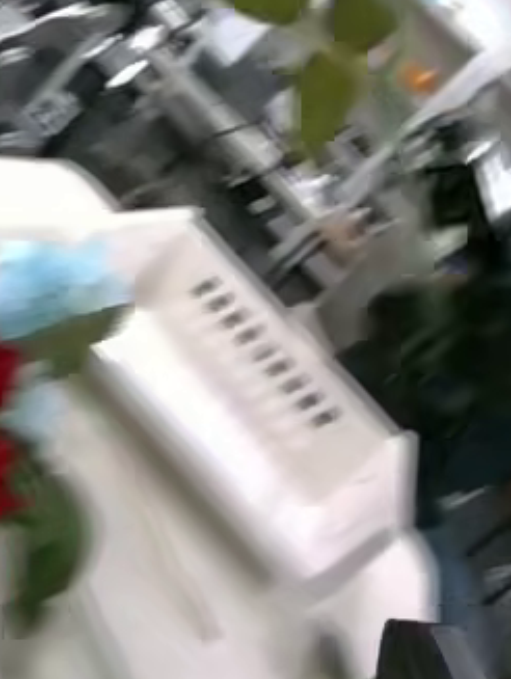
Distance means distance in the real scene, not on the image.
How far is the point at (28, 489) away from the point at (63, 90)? Between the point at (28, 489) and the point at (63, 90), the distance is 171 cm.
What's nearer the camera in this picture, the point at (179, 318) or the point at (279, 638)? Of the point at (179, 318) and the point at (279, 638), the shallower in depth is the point at (279, 638).
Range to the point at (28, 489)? By my estimate, the point at (28, 489) is 48 cm from the camera.
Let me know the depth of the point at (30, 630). From the viewpoint of this photo, the point at (30, 630) is 46 cm away.
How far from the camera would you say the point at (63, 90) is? In camera coordinates, the point at (63, 90) has a depth of 199 cm.
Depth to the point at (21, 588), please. Relative to the camera, the point at (21, 588) sits at a depth of 44 cm.
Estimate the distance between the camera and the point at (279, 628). Relative to the camera, the point at (279, 628) sits at a depth of 71 cm.
